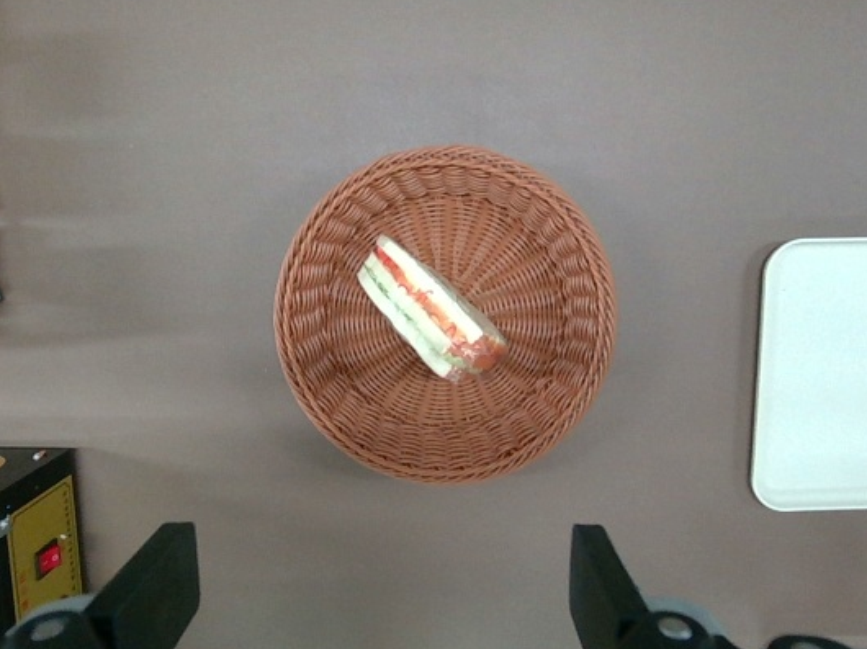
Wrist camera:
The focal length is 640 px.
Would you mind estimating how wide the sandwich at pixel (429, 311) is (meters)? ~0.055 m
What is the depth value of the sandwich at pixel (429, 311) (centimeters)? ~49.2 cm
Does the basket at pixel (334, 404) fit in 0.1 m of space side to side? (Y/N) N
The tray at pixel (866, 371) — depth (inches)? ~23.7 in
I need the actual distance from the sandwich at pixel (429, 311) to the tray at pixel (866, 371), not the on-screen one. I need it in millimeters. ~434 mm
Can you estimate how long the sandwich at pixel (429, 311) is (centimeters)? ~14.0 cm
